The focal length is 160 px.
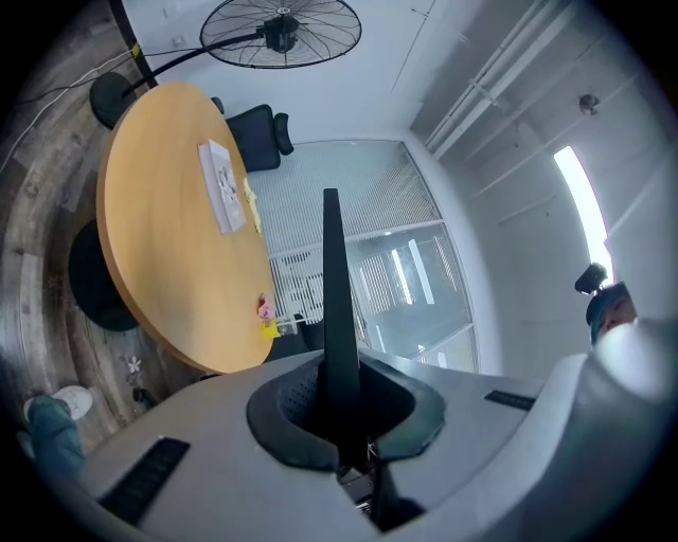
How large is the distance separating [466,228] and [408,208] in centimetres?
89.9

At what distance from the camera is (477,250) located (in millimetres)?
1611

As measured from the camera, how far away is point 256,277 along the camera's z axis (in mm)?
807

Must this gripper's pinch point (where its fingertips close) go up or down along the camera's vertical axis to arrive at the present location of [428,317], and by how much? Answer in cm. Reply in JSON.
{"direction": "down", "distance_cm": 37.5}

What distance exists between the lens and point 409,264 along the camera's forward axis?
1.355 meters

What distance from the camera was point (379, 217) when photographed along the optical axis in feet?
4.420

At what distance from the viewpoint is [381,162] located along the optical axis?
4.889ft

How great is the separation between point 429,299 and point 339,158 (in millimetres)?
1590

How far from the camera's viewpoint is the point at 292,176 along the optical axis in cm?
122.9

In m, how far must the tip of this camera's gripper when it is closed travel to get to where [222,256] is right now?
0.518

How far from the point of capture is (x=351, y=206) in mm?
1299

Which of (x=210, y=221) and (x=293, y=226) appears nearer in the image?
(x=210, y=221)

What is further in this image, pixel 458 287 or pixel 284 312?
pixel 458 287

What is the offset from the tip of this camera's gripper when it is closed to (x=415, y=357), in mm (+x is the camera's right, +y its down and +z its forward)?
(652, 702, 1094)

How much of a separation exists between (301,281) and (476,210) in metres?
2.447

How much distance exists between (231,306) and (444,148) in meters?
2.415

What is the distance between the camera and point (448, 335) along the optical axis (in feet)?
4.369

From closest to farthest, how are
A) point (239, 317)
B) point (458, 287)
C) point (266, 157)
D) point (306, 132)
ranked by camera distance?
point (239, 317)
point (266, 157)
point (306, 132)
point (458, 287)

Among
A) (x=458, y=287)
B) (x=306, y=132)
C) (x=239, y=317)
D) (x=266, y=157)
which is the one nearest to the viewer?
(x=239, y=317)

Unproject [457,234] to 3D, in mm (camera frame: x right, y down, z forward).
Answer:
(1333, -402, 1553)

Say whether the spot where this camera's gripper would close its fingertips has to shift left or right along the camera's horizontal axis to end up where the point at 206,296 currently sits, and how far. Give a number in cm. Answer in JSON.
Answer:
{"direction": "left", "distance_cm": 32.9}

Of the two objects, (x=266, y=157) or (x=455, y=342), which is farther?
(x=455, y=342)

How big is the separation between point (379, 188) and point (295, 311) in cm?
131.9

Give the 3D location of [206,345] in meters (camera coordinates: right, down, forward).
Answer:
(-0.291, 0.166, 0.271)

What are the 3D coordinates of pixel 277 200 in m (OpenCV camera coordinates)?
(-0.491, -0.549, 1.161)

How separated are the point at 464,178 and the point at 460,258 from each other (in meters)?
1.344

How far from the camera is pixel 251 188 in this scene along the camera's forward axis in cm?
112.5
